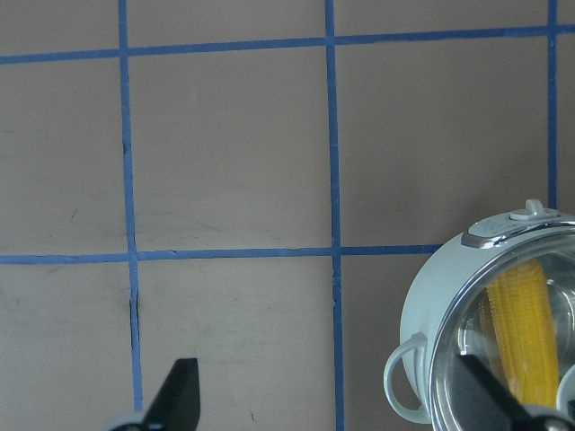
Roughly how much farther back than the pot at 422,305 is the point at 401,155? 87 mm.
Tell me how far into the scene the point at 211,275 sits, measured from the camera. 489 mm.
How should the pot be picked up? By its handles, keeping it level
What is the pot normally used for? It is used for cooking food.
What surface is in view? A brown surface with a blue grid
